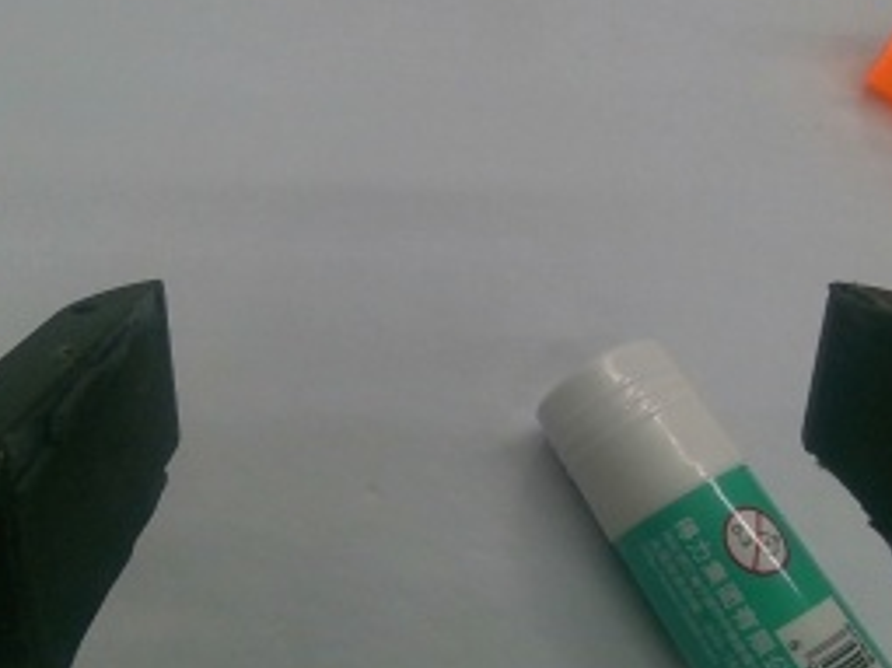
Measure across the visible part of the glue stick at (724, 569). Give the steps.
True span ≈ 2.5 cm
Edge pixels: (659, 617), (789, 522)
Span in pixels = sqrt((789 - 659)^2 + (617 - 522)^2) = 161 px
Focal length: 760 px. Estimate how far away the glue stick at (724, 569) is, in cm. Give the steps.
Distance from the camera = focal length * true span / span in pixels = 760 * 2.5 / 161 = 11.8 cm
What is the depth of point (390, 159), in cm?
18.1
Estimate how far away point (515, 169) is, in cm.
18.4
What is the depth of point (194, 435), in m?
0.139
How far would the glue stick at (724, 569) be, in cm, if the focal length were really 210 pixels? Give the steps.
Distance from the camera = focal length * true span / span in pixels = 210 * 2.5 / 161 = 3.3 cm
